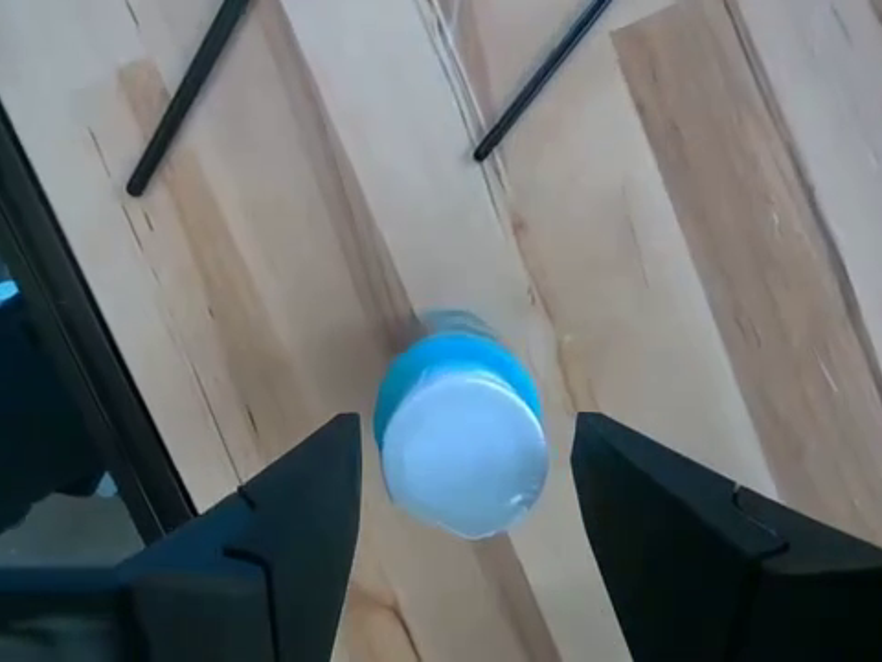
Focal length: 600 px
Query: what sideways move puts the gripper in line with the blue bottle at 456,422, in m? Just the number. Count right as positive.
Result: -0.005
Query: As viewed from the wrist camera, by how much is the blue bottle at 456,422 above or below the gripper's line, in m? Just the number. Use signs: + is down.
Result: -0.008
